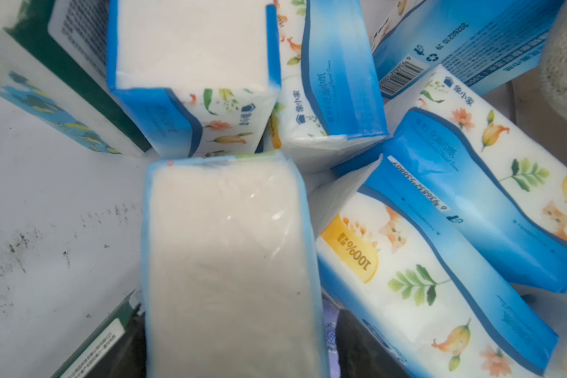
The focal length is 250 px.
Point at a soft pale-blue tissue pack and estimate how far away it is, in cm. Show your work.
Pixel: (225, 275)
Endpoints: (142, 287), (319, 282)
Size in pixels = √((319 − 142)² + (287 − 282)²) = 177 px
Real size ≈ 5.2 cm
Depth = focal length × real size / size in pixels = 250 × 5.2 / 177 = 7.3 cm
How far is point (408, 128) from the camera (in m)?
0.14
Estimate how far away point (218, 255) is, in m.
0.07
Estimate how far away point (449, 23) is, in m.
0.17
